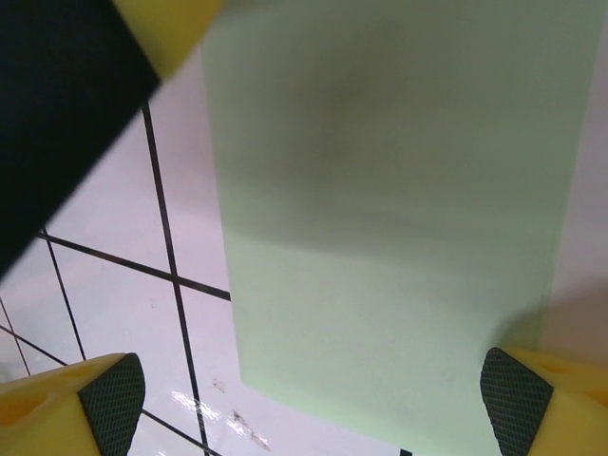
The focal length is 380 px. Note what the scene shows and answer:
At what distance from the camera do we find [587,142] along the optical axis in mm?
72

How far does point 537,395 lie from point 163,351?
160 mm

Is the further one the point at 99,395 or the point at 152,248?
the point at 152,248

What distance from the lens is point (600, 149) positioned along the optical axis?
0.07 meters

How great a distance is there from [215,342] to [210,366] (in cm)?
1.6

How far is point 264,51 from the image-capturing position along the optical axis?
100 mm

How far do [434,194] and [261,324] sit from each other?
0.263ft

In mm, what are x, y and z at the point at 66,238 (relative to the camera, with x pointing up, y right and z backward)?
(-4, -122, -192)

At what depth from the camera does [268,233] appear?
0.12m

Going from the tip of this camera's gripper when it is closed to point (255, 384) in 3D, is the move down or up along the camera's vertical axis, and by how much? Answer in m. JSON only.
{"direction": "down", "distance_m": 0.028}

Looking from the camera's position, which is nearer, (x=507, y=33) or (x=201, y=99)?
(x=507, y=33)

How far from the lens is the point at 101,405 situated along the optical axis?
0.251 ft

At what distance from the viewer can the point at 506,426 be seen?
0.08 m

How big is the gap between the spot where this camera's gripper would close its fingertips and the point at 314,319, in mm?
32

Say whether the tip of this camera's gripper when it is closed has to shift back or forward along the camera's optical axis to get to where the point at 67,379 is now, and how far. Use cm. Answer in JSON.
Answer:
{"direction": "back", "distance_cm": 1.7}

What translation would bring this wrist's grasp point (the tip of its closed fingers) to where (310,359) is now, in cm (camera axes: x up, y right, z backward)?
(-1.1, 0.0, -3.9)

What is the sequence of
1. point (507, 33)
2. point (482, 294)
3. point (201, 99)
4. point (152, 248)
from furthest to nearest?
point (152, 248) > point (201, 99) > point (482, 294) > point (507, 33)

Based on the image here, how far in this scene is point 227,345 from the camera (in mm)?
154

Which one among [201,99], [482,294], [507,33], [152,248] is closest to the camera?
[507,33]

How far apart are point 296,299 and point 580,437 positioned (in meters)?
0.08

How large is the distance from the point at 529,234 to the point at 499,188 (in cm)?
1.2

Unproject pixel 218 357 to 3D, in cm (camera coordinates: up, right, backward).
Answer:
(-5.4, -3.7, -16.0)

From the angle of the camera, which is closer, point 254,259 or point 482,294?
point 482,294

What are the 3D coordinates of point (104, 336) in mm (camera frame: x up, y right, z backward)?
(-59, -112, -210)

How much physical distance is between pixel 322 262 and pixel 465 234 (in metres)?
0.04

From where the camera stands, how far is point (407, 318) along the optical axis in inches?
4.19

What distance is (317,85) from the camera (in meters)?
0.10
